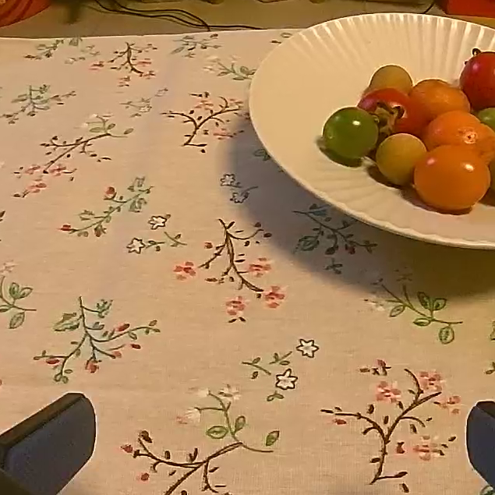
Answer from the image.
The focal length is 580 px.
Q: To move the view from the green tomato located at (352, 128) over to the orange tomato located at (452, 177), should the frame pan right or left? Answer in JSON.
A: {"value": "right"}
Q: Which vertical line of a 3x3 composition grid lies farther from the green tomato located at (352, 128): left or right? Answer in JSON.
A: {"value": "left"}
